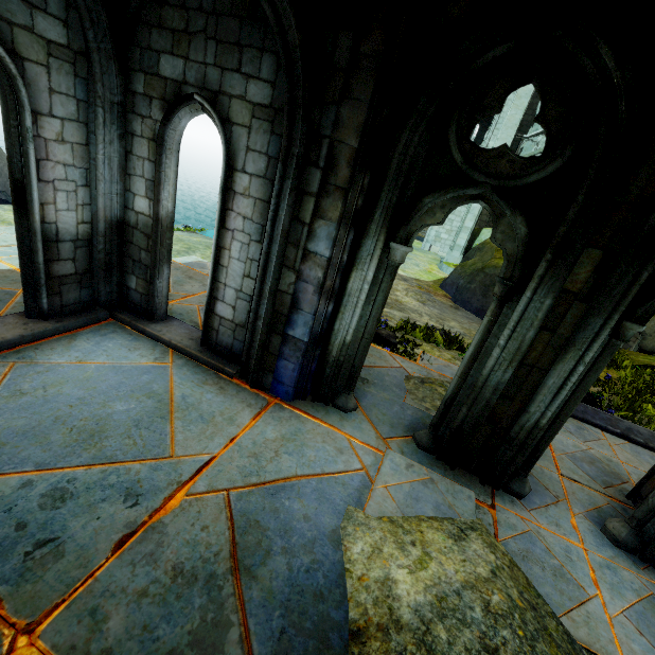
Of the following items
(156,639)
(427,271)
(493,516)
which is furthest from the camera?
(427,271)

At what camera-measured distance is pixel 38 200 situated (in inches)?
144

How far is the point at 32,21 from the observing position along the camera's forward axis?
3112 millimetres

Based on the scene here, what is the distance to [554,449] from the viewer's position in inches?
194

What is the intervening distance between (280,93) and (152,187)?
1986mm

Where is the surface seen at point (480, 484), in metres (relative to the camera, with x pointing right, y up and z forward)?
(1.76, -1.80, 3.88)

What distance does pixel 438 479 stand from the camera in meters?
3.77

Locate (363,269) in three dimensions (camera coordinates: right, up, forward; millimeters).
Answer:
(388, 630, 3704)

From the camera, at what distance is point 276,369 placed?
13.8 feet

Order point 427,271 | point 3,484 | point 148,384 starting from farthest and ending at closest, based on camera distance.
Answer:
point 427,271 > point 148,384 > point 3,484

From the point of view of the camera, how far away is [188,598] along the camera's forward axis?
7.23ft

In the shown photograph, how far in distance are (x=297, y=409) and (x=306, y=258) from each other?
1858 millimetres

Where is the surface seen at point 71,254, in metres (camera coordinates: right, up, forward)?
(-3.19, 0.90, 4.22)

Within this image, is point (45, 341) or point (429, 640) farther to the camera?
point (45, 341)

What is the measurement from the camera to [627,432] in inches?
232

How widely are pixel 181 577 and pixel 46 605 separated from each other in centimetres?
74

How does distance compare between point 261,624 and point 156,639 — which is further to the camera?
point 261,624

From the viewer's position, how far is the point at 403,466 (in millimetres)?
3798

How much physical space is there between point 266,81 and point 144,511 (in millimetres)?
3971

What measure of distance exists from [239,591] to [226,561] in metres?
0.23

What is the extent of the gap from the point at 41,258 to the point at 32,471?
2.47m

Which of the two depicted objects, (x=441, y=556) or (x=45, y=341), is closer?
(x=441, y=556)

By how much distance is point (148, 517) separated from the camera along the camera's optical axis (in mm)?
2588
